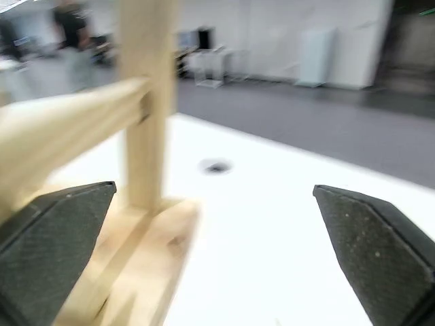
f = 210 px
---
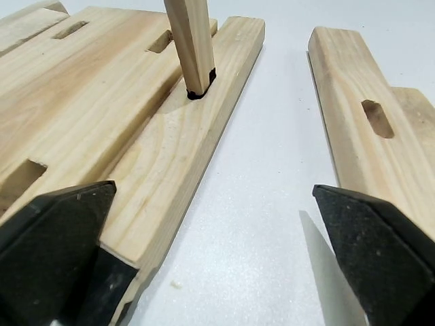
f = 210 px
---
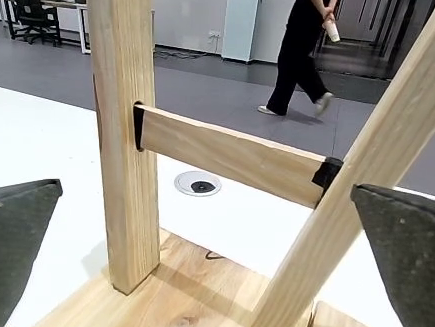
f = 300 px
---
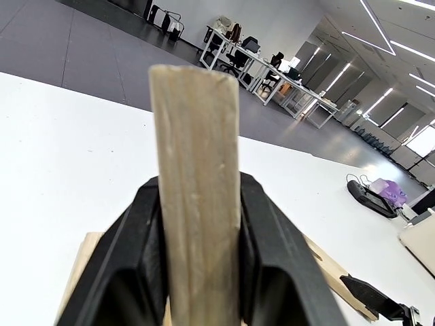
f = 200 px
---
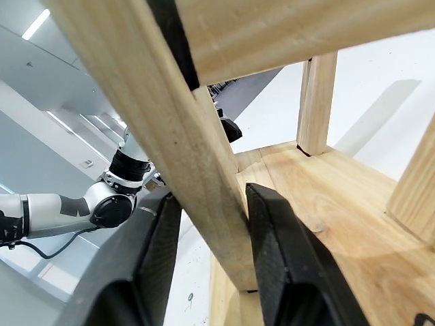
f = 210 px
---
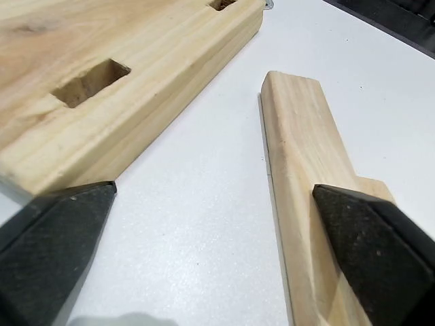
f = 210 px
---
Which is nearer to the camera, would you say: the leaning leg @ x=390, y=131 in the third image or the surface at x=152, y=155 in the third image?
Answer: The leaning leg @ x=390, y=131 in the third image.
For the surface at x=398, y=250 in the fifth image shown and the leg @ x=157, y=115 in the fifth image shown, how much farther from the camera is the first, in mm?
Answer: 48 millimeters.
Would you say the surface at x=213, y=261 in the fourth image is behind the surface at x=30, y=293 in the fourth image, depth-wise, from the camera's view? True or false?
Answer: False.
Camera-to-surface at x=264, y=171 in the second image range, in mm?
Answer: 130 millimeters.
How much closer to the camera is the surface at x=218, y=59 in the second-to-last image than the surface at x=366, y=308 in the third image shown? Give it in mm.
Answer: 173 millimeters.
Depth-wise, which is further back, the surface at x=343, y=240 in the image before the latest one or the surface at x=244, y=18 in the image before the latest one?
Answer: The surface at x=343, y=240 in the image before the latest one.
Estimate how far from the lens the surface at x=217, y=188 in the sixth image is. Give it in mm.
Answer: 111 millimeters.
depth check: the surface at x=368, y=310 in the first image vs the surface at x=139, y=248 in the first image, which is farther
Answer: The surface at x=139, y=248 in the first image.
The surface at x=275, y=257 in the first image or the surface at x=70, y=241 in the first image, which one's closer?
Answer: The surface at x=70, y=241 in the first image.
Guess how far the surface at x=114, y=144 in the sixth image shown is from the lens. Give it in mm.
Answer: 91 millimeters.
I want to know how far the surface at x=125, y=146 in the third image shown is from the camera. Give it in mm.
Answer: 172 millimeters.
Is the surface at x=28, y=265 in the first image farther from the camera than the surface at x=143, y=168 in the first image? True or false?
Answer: False.
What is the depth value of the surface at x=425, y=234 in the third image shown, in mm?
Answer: 66 millimeters.
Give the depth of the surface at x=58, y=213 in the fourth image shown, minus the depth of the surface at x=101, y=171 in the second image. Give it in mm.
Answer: 115 millimeters.
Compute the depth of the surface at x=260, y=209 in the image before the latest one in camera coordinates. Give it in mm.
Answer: 76 millimeters.
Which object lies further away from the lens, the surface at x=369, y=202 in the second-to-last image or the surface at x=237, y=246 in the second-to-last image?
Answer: The surface at x=369, y=202 in the second-to-last image.
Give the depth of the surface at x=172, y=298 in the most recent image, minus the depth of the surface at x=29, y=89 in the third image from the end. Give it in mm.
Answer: -246 millimeters.
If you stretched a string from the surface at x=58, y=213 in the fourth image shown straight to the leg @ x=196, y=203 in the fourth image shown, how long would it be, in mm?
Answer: 229 millimeters.
